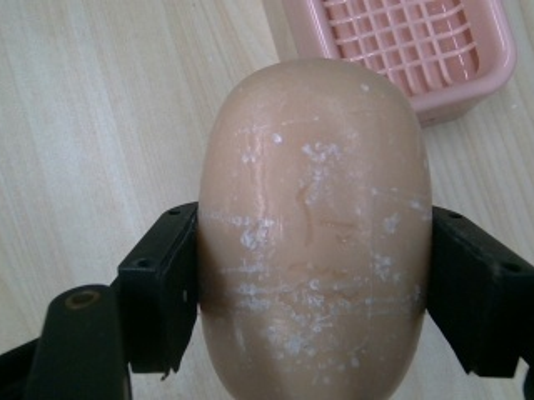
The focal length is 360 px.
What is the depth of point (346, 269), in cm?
7.0
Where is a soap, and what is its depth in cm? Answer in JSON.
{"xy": [312, 242], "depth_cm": 7.0}
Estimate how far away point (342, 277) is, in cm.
7.0
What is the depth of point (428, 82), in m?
0.168
